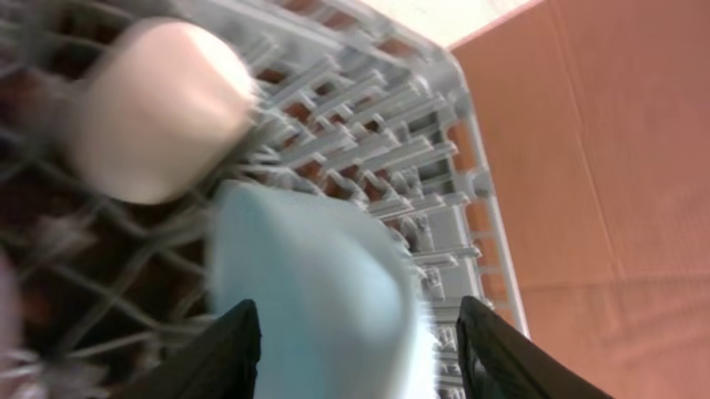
What distance separates pixel 467,252 from the camera? Answer in a sentence. The camera is 36.9 cm from pixel 467,252.
Which of pixel 483,31 or pixel 463,187 is the shorter distance from the camera? Tell me briefly. Pixel 463,187, it seems.
Is pixel 703,268 in excess of 20 cm from the lens? Answer yes or no. Yes.
